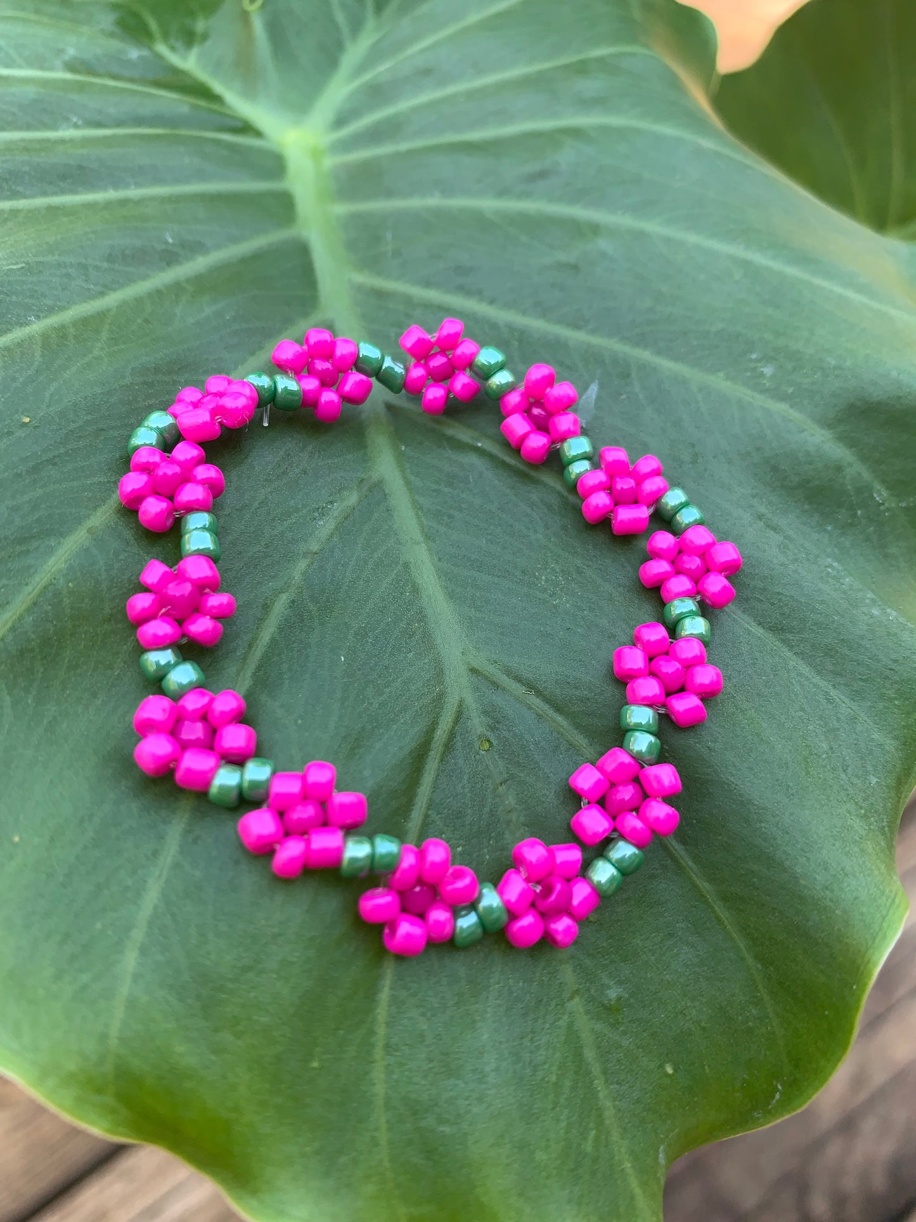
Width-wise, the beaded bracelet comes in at 6 cm.
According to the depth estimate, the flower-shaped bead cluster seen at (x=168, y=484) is 10 cm from the camera.
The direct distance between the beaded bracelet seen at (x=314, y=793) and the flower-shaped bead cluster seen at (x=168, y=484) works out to 3 cm.
